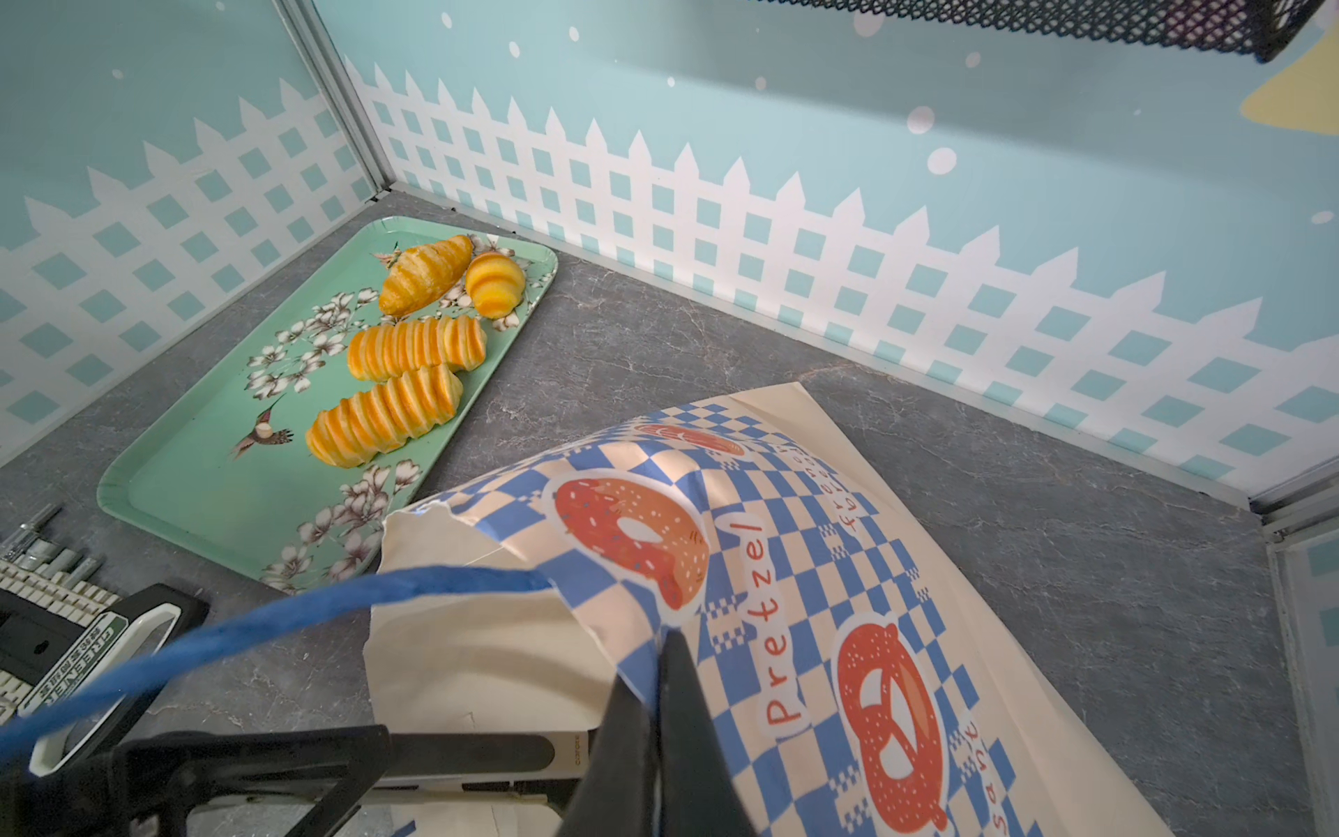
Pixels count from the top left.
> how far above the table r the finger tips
305 mm
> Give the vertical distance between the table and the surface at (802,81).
230 mm
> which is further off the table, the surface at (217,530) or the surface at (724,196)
The surface at (724,196)
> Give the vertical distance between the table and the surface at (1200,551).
0 mm
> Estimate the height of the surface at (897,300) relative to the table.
58 mm
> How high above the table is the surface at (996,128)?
225 mm
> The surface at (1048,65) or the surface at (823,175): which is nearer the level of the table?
The surface at (823,175)
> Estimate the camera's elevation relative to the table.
411 mm
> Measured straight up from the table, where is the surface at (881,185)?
164 mm
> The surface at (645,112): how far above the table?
175 mm
